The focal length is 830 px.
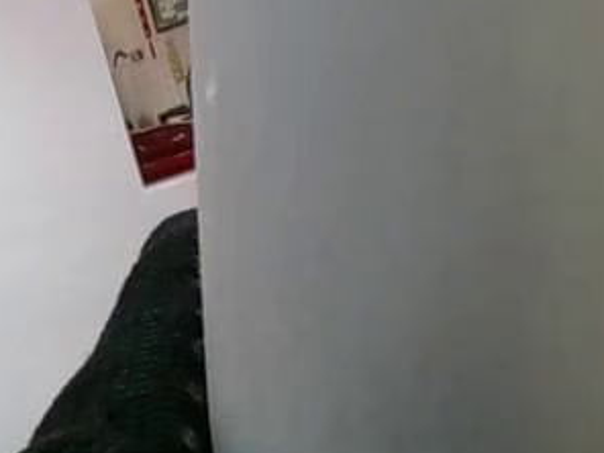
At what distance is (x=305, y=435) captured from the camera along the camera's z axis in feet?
0.185

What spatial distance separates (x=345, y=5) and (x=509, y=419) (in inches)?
1.14

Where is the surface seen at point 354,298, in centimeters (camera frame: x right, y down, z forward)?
(0.3, 0.5, 5.4)

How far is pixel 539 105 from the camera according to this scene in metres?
0.053

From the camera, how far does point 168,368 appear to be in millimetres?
62

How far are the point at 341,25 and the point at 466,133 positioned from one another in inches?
0.42

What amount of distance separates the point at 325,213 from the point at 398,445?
16mm

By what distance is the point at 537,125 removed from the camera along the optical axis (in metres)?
0.053

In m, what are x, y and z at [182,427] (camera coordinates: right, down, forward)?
(-0.008, 0.014, 0.059)

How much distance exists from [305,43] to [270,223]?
1.2 centimetres

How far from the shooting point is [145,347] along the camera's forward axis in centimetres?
6.4

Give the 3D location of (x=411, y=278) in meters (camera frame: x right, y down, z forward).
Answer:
(0.007, 0.003, 0.053)

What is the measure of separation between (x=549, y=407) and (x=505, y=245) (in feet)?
0.037

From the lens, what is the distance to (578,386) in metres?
0.054

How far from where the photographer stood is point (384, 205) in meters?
0.053

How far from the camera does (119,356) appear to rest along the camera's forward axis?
0.063 meters

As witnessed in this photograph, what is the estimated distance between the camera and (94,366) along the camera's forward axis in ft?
0.208
